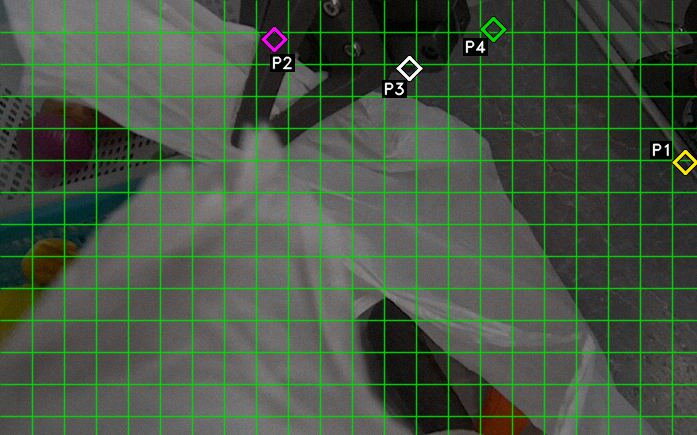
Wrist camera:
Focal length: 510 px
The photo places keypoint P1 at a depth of 46.0 centimetres.
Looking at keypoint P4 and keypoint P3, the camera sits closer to keypoint P3.
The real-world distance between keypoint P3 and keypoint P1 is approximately 36.3 centimetres.
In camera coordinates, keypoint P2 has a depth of 18.5 centimetres.
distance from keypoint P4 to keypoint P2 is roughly 48.5 centimetres
